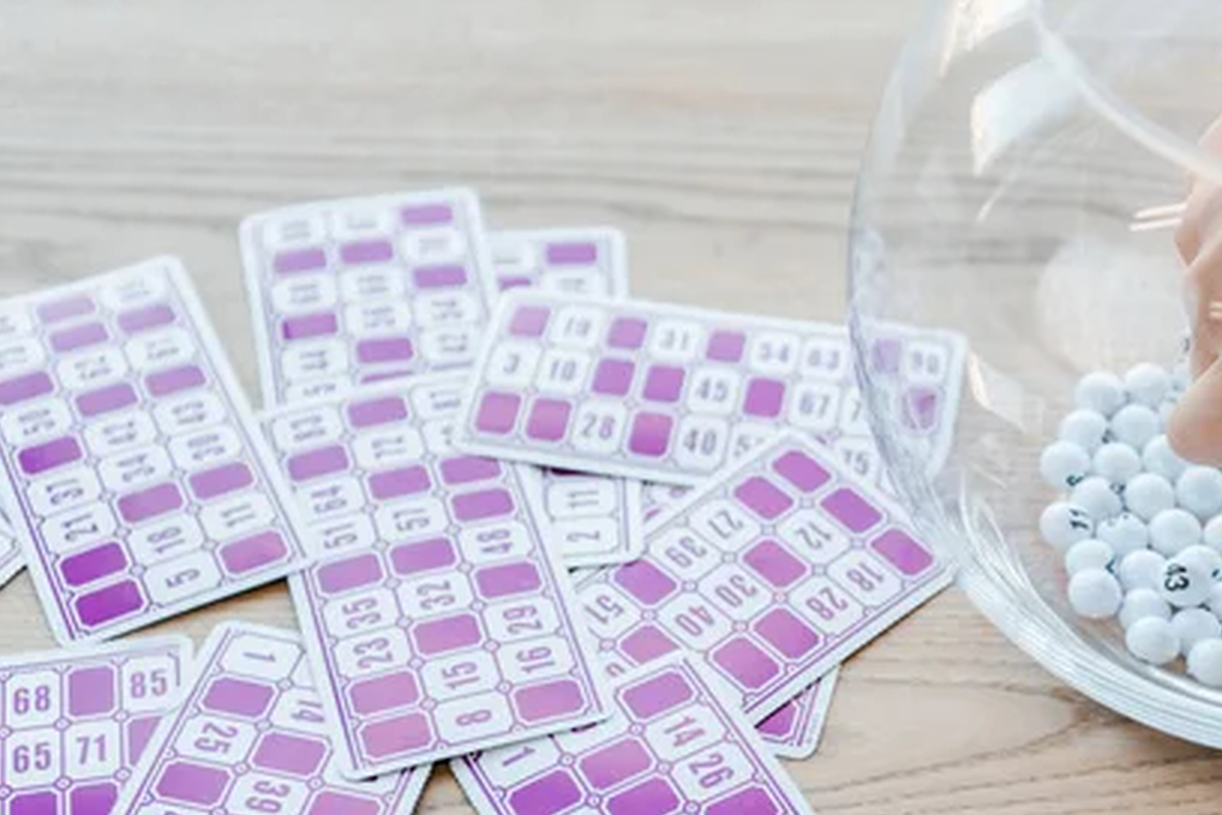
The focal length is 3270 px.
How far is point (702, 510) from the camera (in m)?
0.85
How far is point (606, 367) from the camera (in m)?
0.88
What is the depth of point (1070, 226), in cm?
79.2
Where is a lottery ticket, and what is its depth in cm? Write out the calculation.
Pixel: (687, 388)
Edge pixels: (471, 382), (956, 394)
Span in the image = √((956 − 471)² + (394 − 382)²) = 485 px
Actual span ≈ 13.0 cm
Depth = focal length × actual span / span in the image = 3270 × 13.0 / 485 = 87.6 cm
